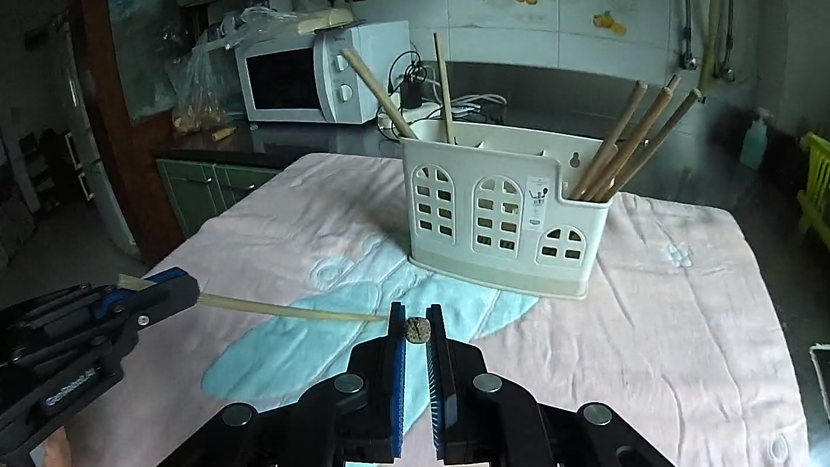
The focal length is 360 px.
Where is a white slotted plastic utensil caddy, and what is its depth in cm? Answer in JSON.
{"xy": [494, 215], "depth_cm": 31.0}
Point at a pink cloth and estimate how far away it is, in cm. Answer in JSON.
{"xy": [675, 339], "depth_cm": 25.8}
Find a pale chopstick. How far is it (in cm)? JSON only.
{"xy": [352, 55], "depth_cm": 27.4}
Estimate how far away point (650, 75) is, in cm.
79.0
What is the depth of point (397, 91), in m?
0.85
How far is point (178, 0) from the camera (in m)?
0.91
